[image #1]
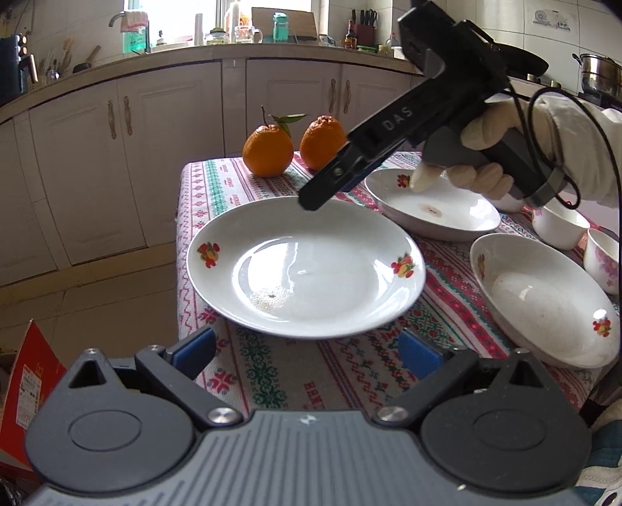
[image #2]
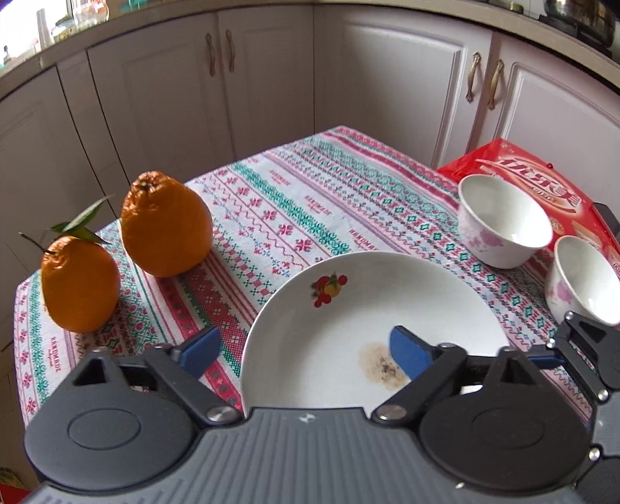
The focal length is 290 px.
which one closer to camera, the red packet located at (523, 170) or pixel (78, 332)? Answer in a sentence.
That would be pixel (78, 332).
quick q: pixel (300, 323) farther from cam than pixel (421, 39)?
no
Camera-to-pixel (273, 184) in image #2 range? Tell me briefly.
Estimated at 0.336 m.
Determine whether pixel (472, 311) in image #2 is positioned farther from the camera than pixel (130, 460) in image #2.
yes
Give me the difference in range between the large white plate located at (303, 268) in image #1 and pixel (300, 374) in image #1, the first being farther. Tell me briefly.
Just about 0.078 m.
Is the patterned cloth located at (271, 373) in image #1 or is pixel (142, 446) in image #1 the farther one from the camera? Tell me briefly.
the patterned cloth located at (271, 373) in image #1
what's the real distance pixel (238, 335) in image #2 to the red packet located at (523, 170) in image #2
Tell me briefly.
Around 0.542 m, point to point.
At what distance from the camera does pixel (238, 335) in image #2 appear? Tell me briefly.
Somewhere near 0.207 m.
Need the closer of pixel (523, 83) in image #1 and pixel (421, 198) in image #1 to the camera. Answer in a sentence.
Pixel (421, 198) in image #1 is the nearer one.
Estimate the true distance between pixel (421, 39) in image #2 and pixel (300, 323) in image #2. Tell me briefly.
About 0.801 m.
